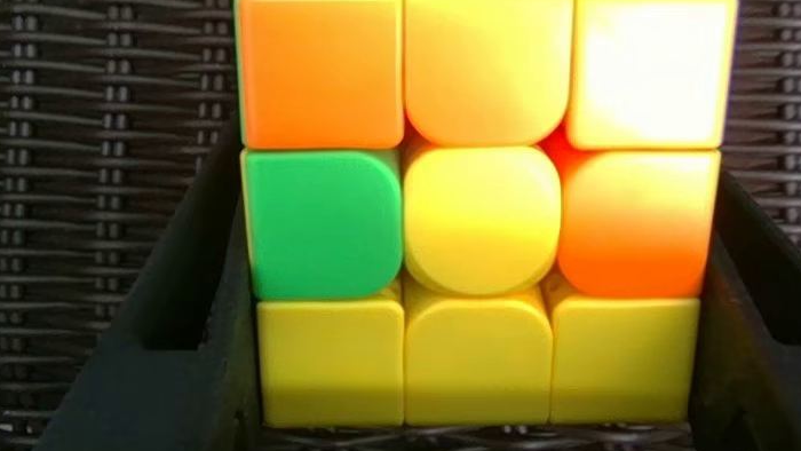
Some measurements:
Planning a pinch grasp: is the puzzle cube near (x=481, y=220) narrower than the 2 in finger gap? Answer yes or no.

Yes

